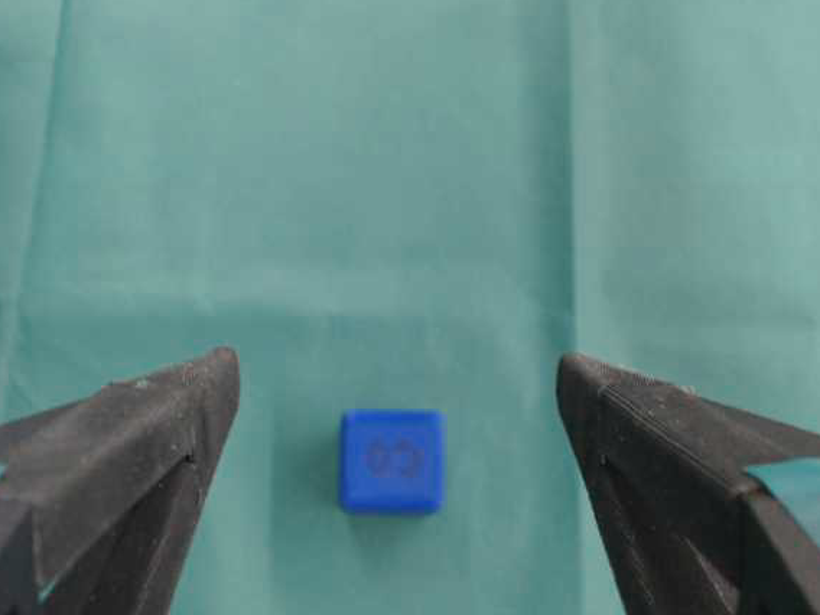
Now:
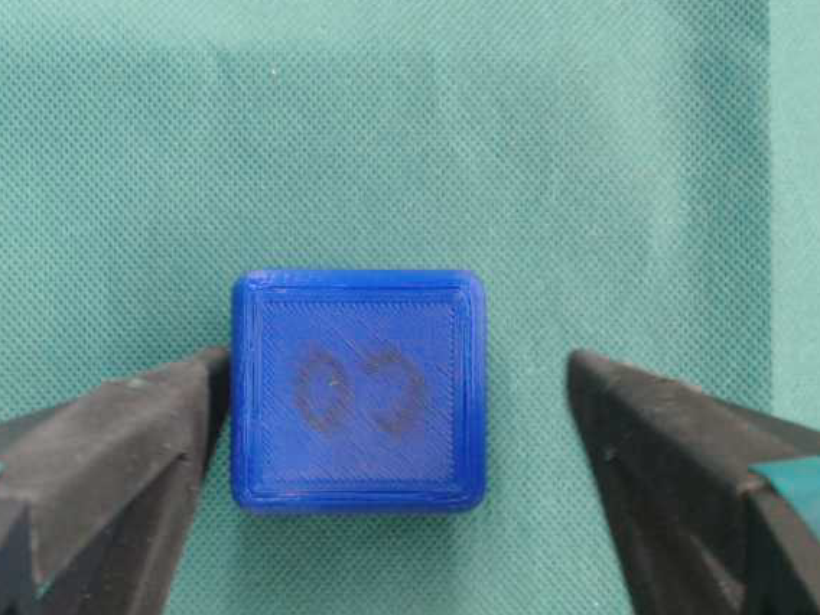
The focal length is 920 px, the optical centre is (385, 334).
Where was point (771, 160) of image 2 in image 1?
hidden
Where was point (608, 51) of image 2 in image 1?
[499, 321]
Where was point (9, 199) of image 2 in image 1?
hidden
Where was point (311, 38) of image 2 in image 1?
[362, 314]
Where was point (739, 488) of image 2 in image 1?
on the gripper
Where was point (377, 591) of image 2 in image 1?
[390, 572]
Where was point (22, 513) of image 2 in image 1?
on the gripper
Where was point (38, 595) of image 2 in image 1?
on the gripper
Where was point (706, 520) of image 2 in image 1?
on the gripper
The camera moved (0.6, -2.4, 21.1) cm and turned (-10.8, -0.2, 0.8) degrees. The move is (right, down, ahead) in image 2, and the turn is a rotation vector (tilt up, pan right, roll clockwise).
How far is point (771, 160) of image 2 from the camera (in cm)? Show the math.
In image 1: hidden, so can't triangulate
Depth by eye ~ 18.7 cm
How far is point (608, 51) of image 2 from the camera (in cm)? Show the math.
In image 1: (499, 321)
Lens distortion: small
Without the rotation = (499, 321) rotated by (10.8, 0.2, -0.8) degrees = (503, 143)
Disparity in x = 503 - 608 = -105 px
Pixels from centre = 503 - 385 = 118 px
Depth = (focal length * move right - pixels from centre * move ahead) / disparity = (920 * 0.6 - 118 * 21.1) / (-105) = (552 - 2489.8) / (-105) = -1937.8 / (-105) = 18.5 cm
